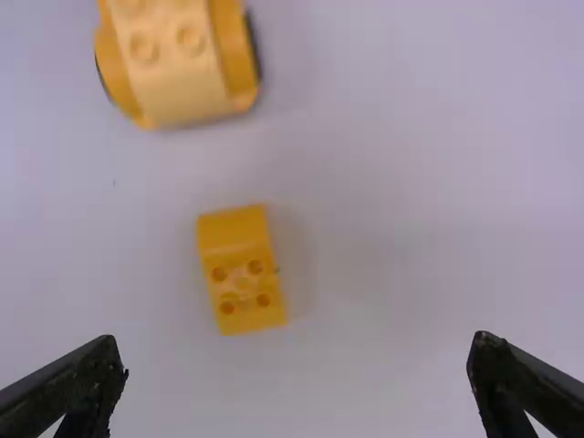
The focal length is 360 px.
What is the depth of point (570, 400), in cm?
6.1
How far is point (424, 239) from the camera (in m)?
0.179
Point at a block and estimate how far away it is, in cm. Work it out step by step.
Pixel: (243, 268)
Endpoints: (228, 210), (253, 330)
Apparent span = sqrt((253 - 228)**2 + (330 - 210)**2) = 123 px
Physical span ~ 5.6 cm
Depth = focal length * physical span / apparent span = 360 * 5.6 / 123 = 16.4 cm
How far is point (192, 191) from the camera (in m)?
0.168
